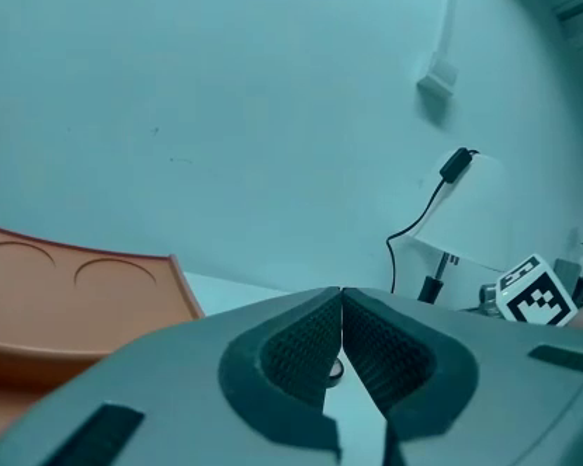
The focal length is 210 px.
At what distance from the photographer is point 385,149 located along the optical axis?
0.398 m

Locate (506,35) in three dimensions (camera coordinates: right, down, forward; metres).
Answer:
(0.753, -0.682, 0.296)

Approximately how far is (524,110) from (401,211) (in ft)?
2.156

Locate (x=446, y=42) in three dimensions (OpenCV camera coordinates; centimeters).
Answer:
(40.0, -50.2, 32.3)

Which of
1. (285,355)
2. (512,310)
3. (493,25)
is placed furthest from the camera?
(493,25)

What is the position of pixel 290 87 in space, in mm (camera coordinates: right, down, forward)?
(-14, -284, 360)

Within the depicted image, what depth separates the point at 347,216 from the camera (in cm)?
43.1

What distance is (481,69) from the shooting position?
34.2cm

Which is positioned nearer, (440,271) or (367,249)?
(440,271)

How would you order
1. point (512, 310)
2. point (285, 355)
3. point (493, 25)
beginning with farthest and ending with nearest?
1. point (493, 25)
2. point (512, 310)
3. point (285, 355)

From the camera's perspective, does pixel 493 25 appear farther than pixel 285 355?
Yes

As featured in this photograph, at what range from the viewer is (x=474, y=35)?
310 mm

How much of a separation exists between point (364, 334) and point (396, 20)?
64.1 centimetres

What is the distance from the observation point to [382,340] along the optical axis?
77mm

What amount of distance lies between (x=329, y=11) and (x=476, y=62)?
47.1cm

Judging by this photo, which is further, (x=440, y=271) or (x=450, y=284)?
(x=450, y=284)

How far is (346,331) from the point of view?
0.353 feet

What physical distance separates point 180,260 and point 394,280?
0.460 meters

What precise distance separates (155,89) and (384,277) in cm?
64.4

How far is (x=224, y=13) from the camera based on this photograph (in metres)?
0.309

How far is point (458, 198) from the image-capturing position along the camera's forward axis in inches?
9.91

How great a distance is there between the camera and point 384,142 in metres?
0.394

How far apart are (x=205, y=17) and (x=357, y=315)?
22.83 inches
